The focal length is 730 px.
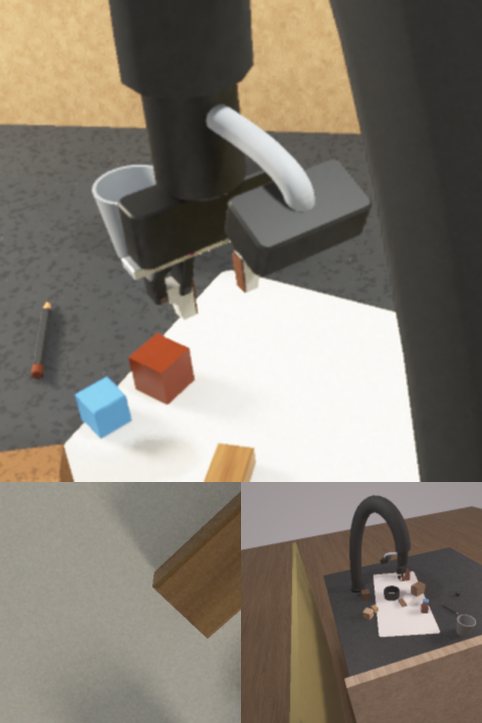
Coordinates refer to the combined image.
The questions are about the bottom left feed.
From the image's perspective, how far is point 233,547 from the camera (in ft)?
0.814

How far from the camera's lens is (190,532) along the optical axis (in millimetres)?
266

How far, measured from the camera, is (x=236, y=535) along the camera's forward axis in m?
0.247

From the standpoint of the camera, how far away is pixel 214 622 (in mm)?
259
